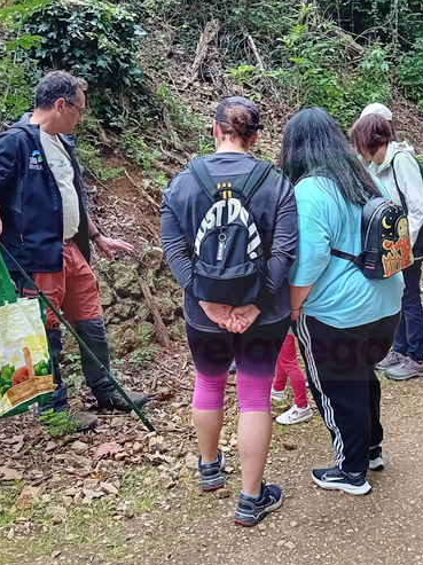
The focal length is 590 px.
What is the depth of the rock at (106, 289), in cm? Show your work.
Edge pixels: (101, 274), (107, 307)
Real span ≈ 27.0 cm
Span in pixels = √((107 − 101)² + (307 − 274)²) = 34 px
Depth = focal length × real span / span in pixels = 590 × 27.0 / 34 = 468.5 cm
